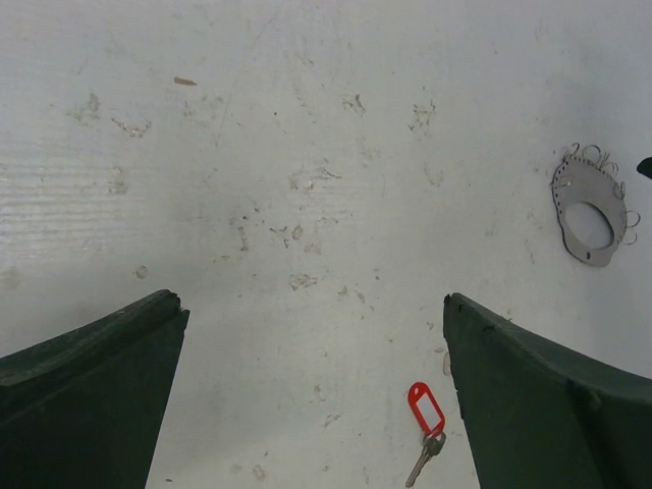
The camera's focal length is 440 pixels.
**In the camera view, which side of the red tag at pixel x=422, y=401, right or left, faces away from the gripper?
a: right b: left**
a

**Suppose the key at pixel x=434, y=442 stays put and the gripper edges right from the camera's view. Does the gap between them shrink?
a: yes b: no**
a

